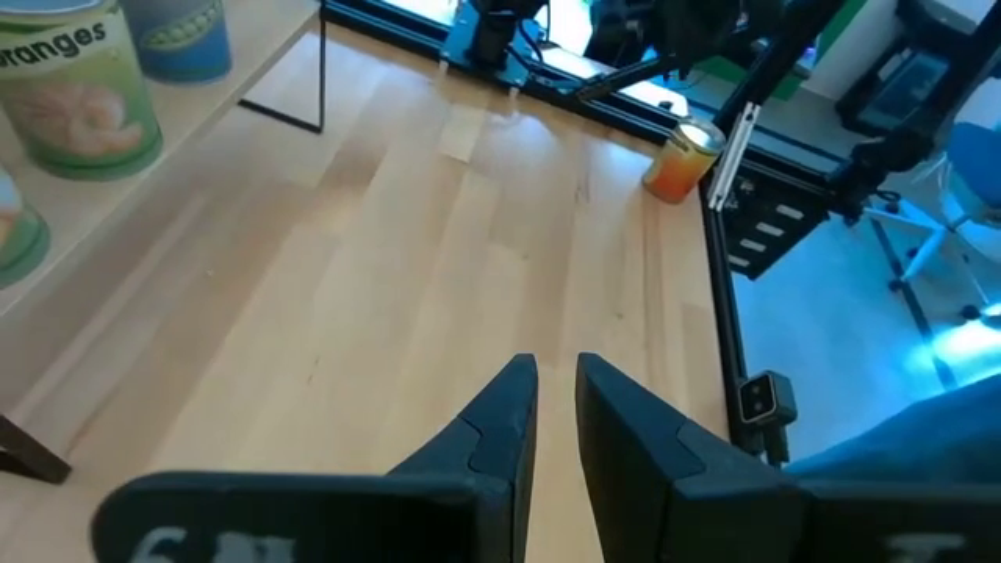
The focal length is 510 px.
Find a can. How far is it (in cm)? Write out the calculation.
Pixel: (696, 139)
Edges: (659, 196), (708, 122)
Size in pixels = sqrt((708 - 659)^2 + (196 - 122)^2) = 89 px
True size: about 11.2 cm
Distance from the camera = focal length * true size / size in pixels = 510 * 11.2 / 89 = 64.2 cm
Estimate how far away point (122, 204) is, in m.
0.291
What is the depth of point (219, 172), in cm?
50.4
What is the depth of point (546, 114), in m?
0.739
